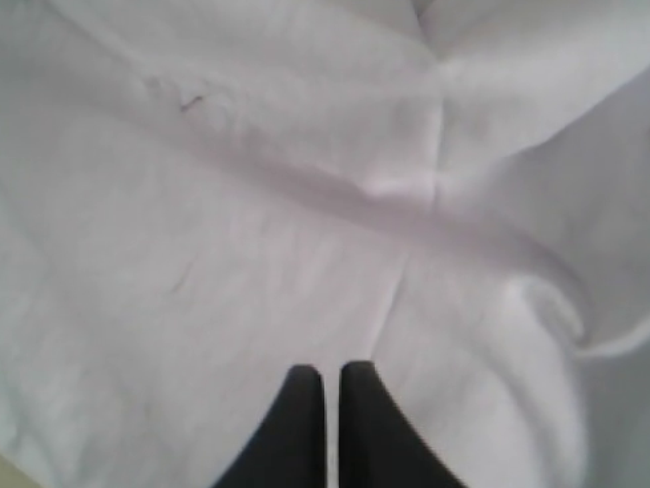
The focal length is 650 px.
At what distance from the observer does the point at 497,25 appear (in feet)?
0.567

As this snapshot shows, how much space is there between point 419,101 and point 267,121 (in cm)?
4.7

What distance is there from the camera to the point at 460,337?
18.1cm

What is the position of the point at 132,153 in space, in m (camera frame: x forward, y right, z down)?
(0.215, -0.063, -0.030)

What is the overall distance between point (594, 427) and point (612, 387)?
1.1 centimetres

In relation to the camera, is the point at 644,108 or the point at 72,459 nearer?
the point at 644,108

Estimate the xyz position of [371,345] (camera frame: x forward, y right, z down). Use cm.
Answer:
(18.9, 1.3, 2.9)

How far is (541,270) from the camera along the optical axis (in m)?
0.177

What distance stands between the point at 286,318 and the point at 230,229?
0.108 ft

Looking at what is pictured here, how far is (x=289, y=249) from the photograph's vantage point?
19.7 cm

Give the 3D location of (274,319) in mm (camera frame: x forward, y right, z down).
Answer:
(198, -15, 23)

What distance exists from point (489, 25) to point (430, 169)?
0.041 m

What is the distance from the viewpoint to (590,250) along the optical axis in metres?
0.173

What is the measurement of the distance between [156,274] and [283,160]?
0.183 feet

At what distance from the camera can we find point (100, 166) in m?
0.219

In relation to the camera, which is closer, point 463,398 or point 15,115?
point 463,398

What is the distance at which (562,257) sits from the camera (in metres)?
0.177

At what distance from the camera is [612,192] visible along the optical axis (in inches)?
6.68

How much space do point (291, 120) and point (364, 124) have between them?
2.3 cm

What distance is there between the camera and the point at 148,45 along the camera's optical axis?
0.210 metres

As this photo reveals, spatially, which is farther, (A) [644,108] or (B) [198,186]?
(B) [198,186]
